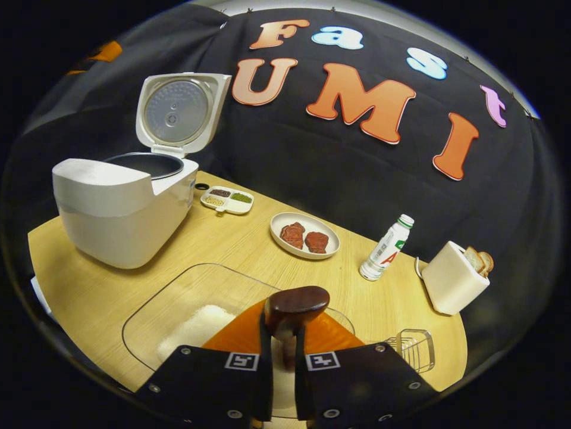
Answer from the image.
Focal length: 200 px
depth to the surface at (x=373, y=111)	53.2 cm
range to the surface at (x=254, y=340)	8.1 cm
the surface at (x=205, y=311) → the surface at (x=254, y=340) length	19.1 cm
the surface at (x=282, y=199) to the surface at (x=259, y=331) depth separation	71.1 cm
the surface at (x=260, y=326) or the surface at (x=205, y=311) nearer camera	The surface at (x=260, y=326)
